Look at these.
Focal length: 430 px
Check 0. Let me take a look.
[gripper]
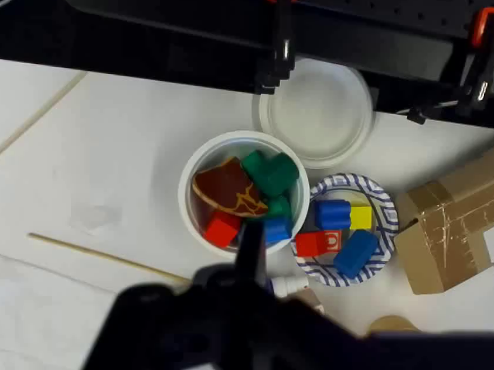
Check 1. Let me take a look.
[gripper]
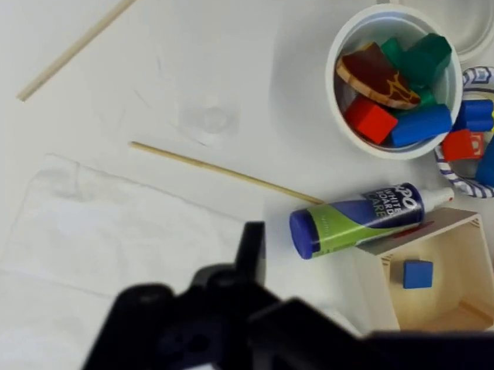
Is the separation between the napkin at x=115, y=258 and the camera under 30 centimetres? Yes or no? no
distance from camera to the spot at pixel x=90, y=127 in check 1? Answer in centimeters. around 42.2 centimetres
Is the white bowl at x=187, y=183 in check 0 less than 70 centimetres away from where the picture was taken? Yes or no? yes
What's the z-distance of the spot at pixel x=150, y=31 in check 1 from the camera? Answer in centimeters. around 42.7 centimetres
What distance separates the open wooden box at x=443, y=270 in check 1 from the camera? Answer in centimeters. around 48.7 centimetres
